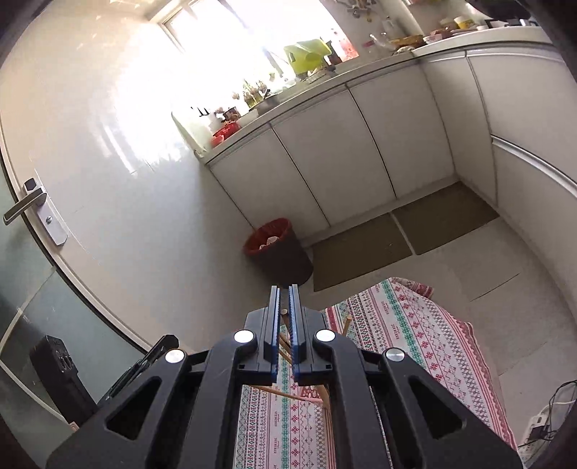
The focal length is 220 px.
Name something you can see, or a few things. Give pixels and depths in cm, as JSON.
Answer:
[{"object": "patterned tablecloth", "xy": [415, 325], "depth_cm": 40.3}, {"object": "basket", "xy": [312, 393], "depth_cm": 35.2}]

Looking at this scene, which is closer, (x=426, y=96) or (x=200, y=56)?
(x=426, y=96)

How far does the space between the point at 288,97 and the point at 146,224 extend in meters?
1.121

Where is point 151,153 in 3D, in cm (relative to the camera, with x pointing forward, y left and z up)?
(75.1, 54.9, 35.3)

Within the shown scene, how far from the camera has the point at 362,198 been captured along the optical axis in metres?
1.104

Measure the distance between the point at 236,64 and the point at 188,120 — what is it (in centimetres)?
67.3

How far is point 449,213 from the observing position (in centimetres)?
87.4

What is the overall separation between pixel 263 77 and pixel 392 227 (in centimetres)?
132.5

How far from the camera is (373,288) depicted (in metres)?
0.534

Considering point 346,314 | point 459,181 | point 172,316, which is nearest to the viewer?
point 346,314

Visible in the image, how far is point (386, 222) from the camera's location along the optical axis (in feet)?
3.660

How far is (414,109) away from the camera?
78.3 cm

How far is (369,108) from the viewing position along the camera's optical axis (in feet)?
2.720

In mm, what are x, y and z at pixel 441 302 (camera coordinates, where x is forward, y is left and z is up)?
(621, -554, -225)

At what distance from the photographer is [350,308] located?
52.7 cm

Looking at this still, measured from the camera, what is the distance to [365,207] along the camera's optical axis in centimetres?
113.4

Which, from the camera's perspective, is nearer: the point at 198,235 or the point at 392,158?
the point at 198,235

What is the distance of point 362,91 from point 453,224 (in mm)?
736
